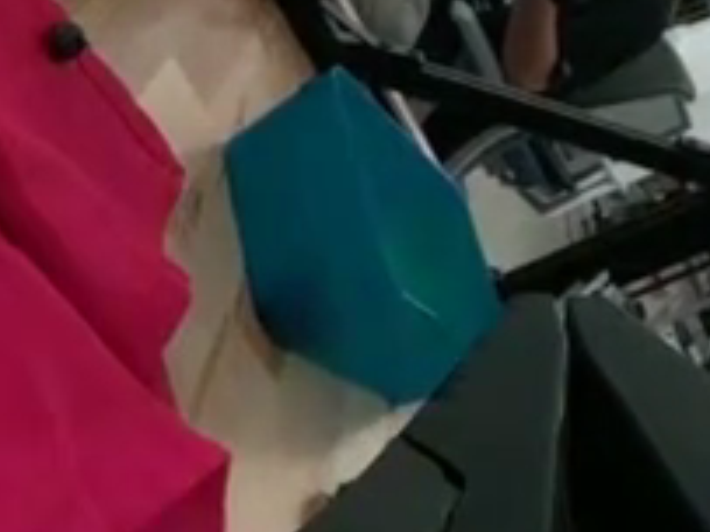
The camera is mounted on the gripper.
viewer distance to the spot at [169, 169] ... 494 millimetres
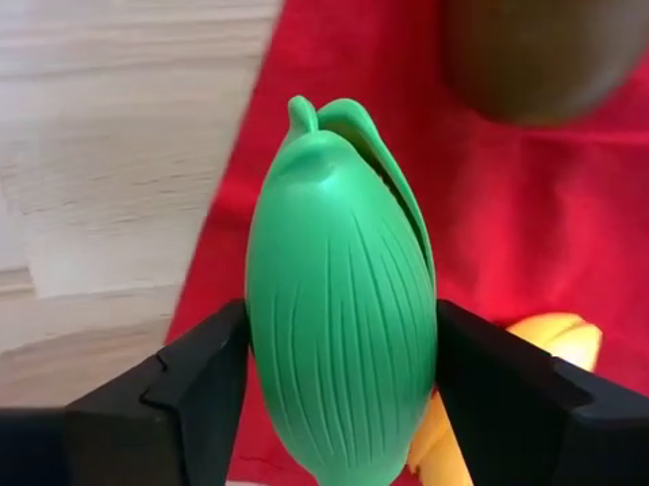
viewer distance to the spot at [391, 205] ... 85 millimetres
